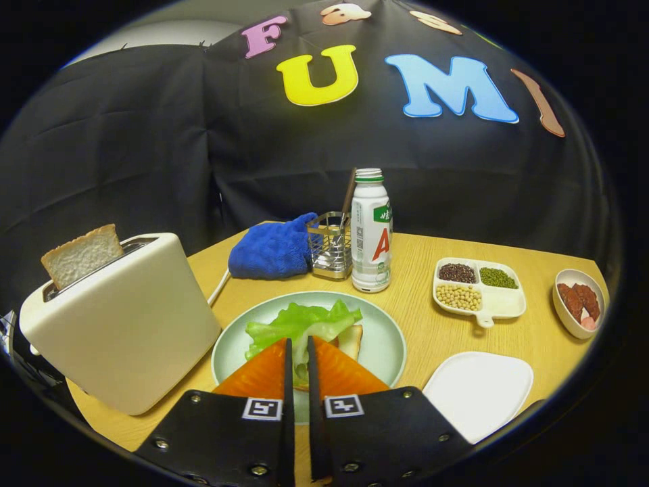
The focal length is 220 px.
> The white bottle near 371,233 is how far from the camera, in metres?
Approximately 0.302 metres
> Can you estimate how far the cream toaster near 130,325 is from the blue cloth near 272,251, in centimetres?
Approximately 30.5 centimetres
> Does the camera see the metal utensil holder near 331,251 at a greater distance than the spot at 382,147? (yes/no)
No
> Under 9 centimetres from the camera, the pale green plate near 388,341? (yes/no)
No
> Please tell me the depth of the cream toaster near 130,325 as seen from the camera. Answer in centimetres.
Approximately 12.5 centimetres
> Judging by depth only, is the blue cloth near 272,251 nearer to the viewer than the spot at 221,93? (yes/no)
Yes
